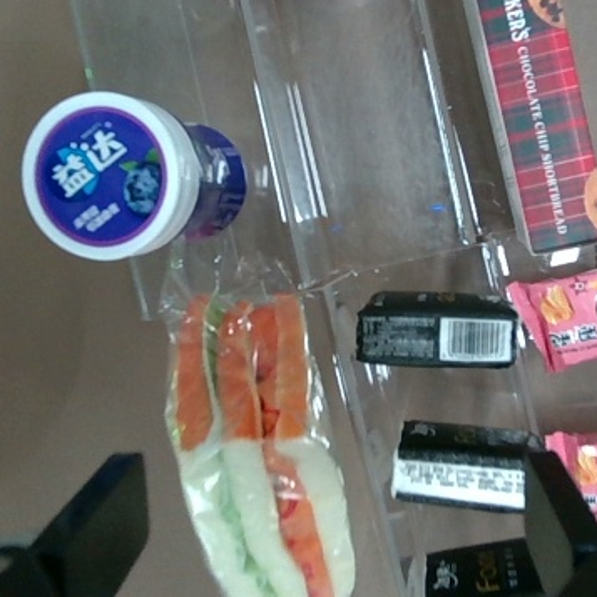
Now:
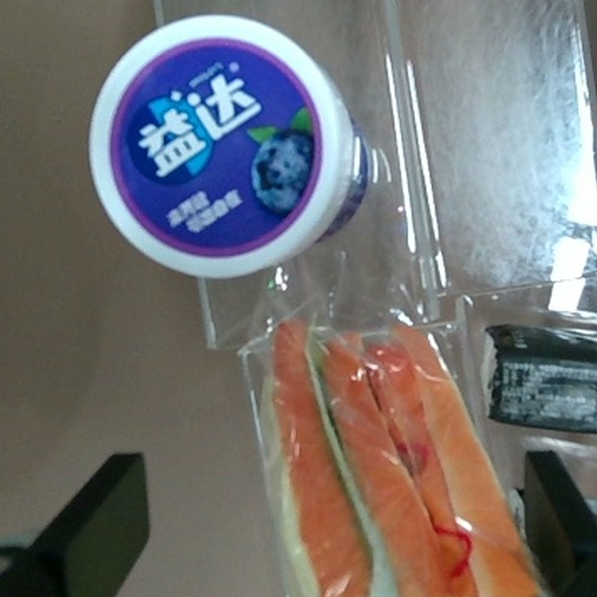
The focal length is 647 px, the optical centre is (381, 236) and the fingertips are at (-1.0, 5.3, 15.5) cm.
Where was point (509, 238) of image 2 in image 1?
[384, 223]
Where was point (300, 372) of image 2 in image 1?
[197, 327]
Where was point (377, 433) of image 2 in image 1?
[239, 361]
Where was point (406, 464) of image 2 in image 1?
[254, 376]
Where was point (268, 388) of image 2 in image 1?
[175, 340]
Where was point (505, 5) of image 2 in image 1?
[368, 40]
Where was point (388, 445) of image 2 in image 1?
[245, 367]
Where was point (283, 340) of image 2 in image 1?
[192, 308]
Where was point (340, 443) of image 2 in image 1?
[212, 368]
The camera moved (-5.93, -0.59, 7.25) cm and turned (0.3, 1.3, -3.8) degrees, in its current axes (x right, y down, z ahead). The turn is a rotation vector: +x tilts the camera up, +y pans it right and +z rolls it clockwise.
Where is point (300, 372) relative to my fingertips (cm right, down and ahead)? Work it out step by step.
Match in image 1: (197, 327)
Lens distortion: small
Corrected for the turn = (197, 327) rotated by (-0.3, -1.3, 3.8) degrees = (175, 318)
Disparity in x = 175 - 300 = -125 px
Pixels from centre = 175 - 381 = -206 px
Depth = (focal length · move right - pixels from centre · move ahead) / disparity = (647 · (-5.93) - (-206) · 7.25) / (-125) = (-3836.71 - (-1493.5)) / (-125) = -2343.21 / (-125) = 18.7 cm
Right of the camera = (x - centre x) · depth / focal length = (300 - 381) · 18.7 / 647 = -2.3 cm
Down from the camera = (y - centre y) · depth / focal length = (372 - 236) · 18.7 / 647 = 3.9 cm
From the fingertips = (right, down, depth) - fingertips = (-2.3, 3.9, 18.7) - (-1.0, 5.3, 15.5) = (-1.3, -1.4, 3.2) cm
Would the fingertips close on that exact spot? no
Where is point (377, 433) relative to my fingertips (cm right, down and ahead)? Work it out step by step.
Match in image 1: (239, 361)
Lens distortion: small
Corrected for the turn = (239, 361) rotated by (-0.3, -1.3, 3.8) degrees = (215, 355)
Disparity in x = 215 - 377 = -162 px
Pixels from centre = 215 - 381 = -166 px
Depth = (focal length · move right - pixels from centre · move ahead) / disparity = (647 · (-5.93) - (-166) · 7.25) / (-162) = (-3836.71 - (-1203.5)) / (-162) = -2633.21 / (-162) = 16.3 cm
Right of the camera = (x - centre x) · depth / focal length = (377 - 381) · 16.3 / 647 = -0.1 cm
Down from the camera = (y - centre y) · depth / focal length = (433 - 236) · 16.3 / 647 = 5.0 cm
From the fingertips = (right, down, depth) - fingertips = (-0.1, 5.0, 16.3) - (-1.0, 5.3, 15.5) = (0.9, -0.3, 0.8) cm
Would the fingertips close on that exact spot? maybe
